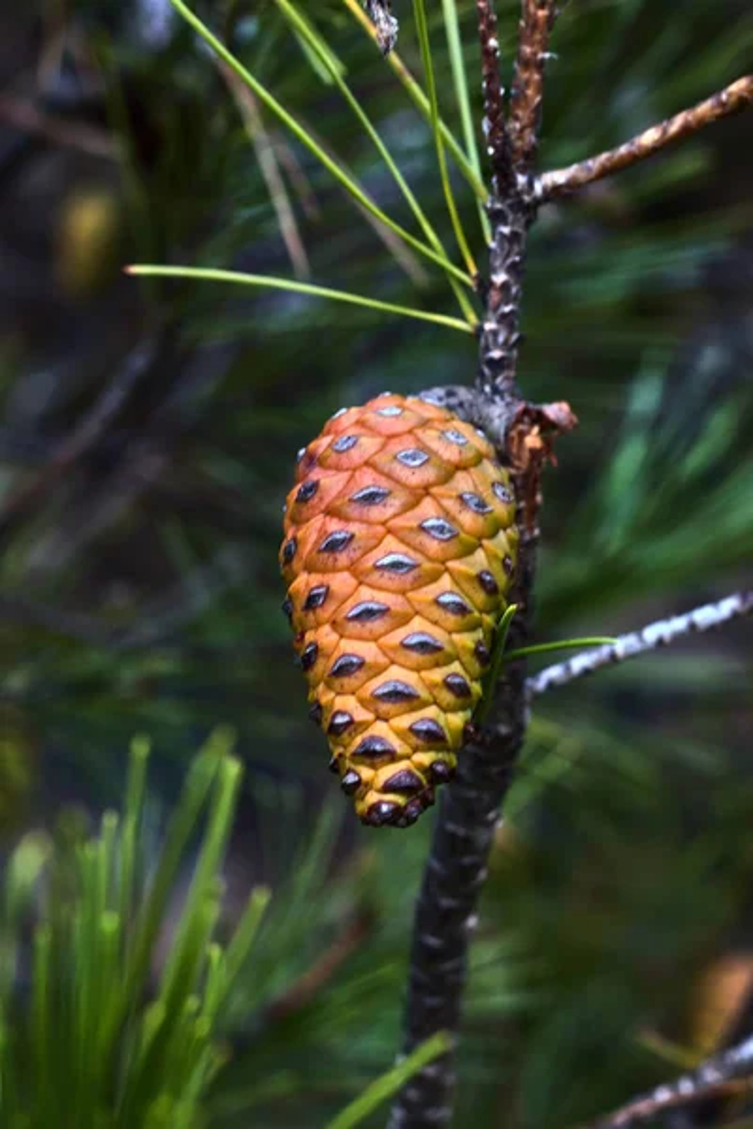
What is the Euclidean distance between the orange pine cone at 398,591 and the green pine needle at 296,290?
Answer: 3.4 in.
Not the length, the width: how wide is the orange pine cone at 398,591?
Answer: 1.6 in.
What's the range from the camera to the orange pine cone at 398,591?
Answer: 15.7 in.
